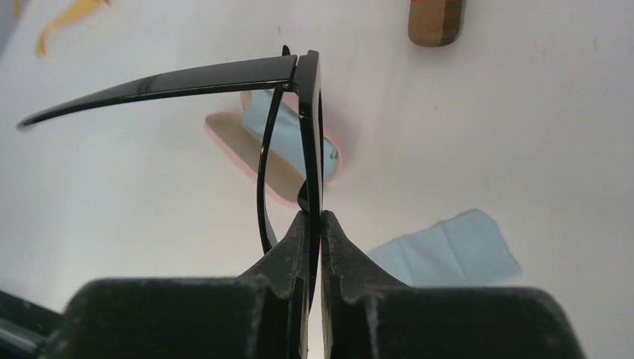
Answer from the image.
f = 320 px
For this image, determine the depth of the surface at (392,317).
3.1 cm
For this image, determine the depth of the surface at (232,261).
36.5 cm
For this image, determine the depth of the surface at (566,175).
31.6 cm
